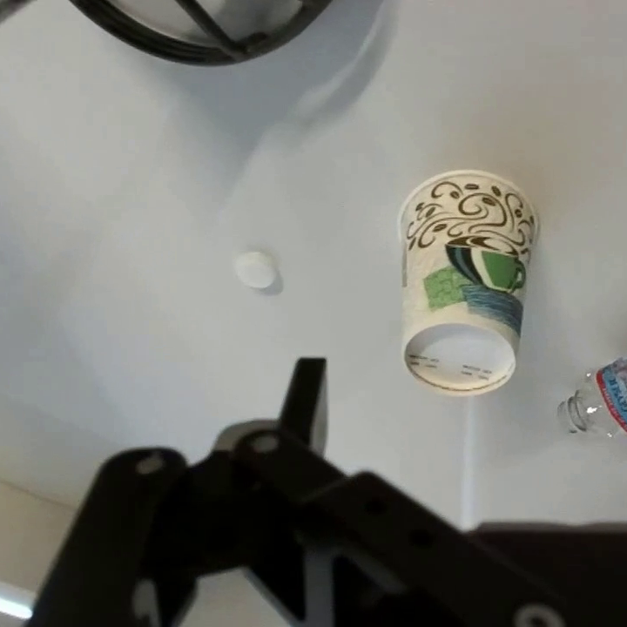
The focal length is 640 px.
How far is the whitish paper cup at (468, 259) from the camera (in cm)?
37.9
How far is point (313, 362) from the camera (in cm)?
15.2
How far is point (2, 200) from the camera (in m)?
0.453
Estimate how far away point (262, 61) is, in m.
0.352
